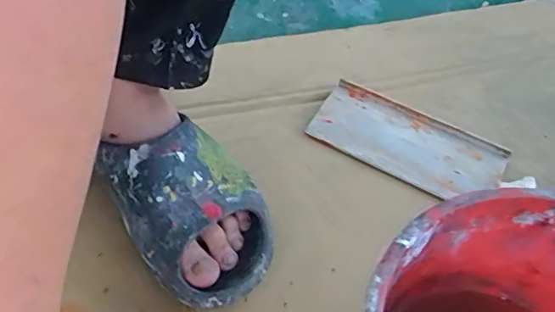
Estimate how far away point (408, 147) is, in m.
0.53
